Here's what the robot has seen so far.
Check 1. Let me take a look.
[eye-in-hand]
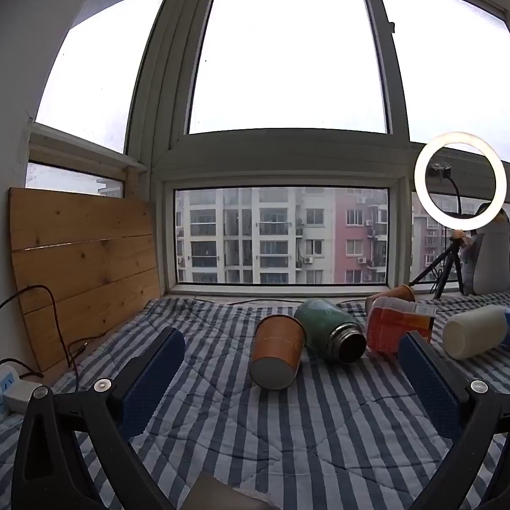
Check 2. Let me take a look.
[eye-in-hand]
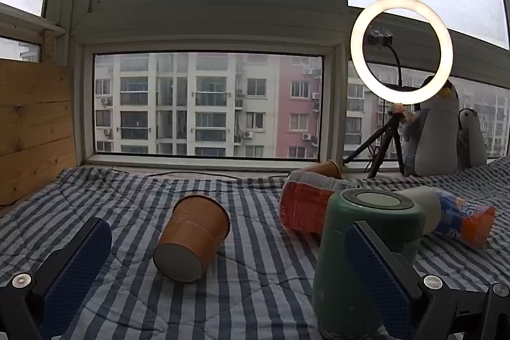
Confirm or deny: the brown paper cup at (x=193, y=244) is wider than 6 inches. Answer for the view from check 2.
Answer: No.
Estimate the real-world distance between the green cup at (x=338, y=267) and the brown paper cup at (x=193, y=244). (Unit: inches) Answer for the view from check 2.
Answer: Best guess: 6 inches.
